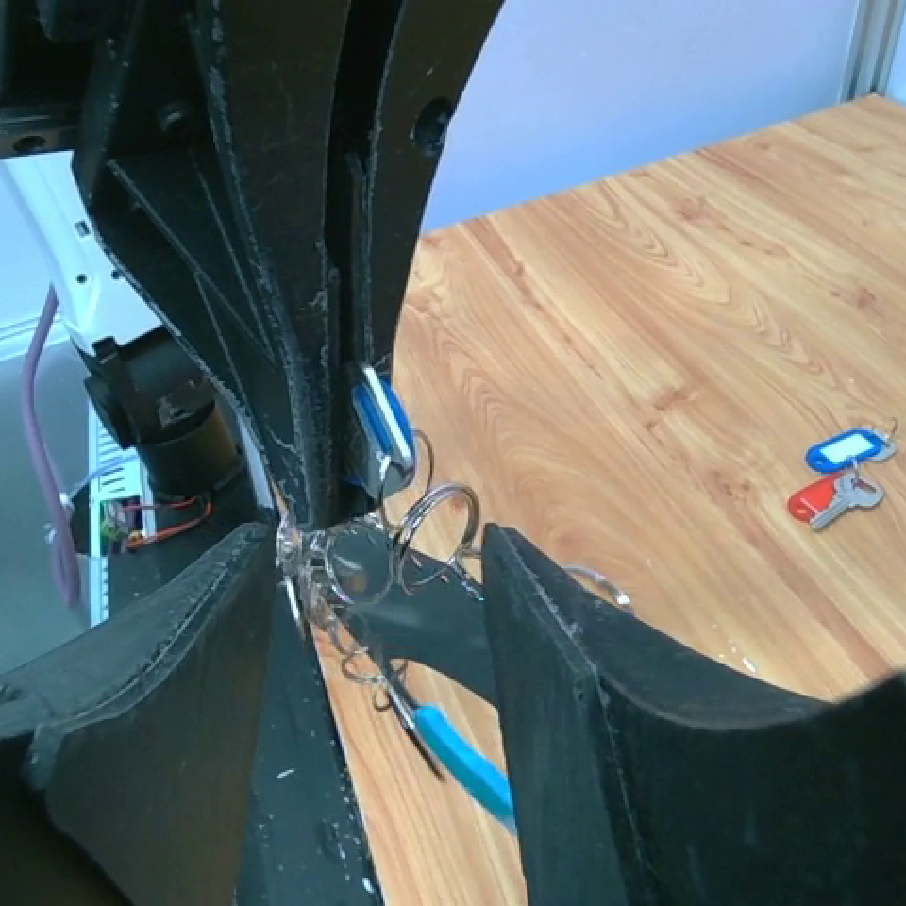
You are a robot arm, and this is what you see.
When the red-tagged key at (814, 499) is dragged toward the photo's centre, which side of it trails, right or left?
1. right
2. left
1.
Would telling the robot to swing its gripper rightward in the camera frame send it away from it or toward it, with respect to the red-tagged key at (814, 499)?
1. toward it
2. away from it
1.
